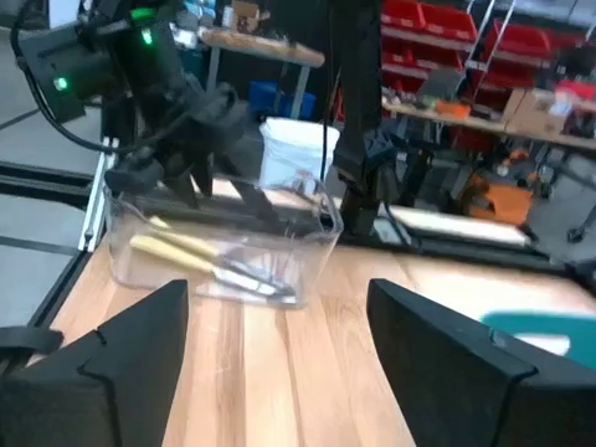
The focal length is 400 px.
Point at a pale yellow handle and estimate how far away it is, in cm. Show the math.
Location: (149, 243)
Edge pixels: (131, 238), (213, 268)
Span in the image = √((213 − 131)² + (268 − 238)²) = 87 px
Actual span ≈ 9.6 cm
Depth = focal length × actual span ÷ span in the image = 400 × 9.6 ÷ 87 = 44.1 cm
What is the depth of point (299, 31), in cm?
270.9
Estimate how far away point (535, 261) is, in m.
0.629
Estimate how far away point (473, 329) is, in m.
0.074
